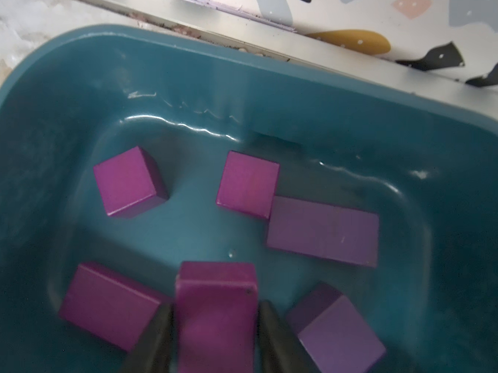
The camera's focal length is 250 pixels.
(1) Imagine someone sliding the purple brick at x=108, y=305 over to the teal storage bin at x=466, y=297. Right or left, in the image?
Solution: right
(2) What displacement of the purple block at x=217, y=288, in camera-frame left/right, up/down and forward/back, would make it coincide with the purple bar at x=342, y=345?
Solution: right: 6.0 centimeters, down: 4.0 centimeters, forward: 3.5 centimeters
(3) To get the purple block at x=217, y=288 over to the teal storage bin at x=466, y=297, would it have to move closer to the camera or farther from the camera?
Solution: farther
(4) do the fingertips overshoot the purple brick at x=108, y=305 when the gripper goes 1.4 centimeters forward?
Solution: nope
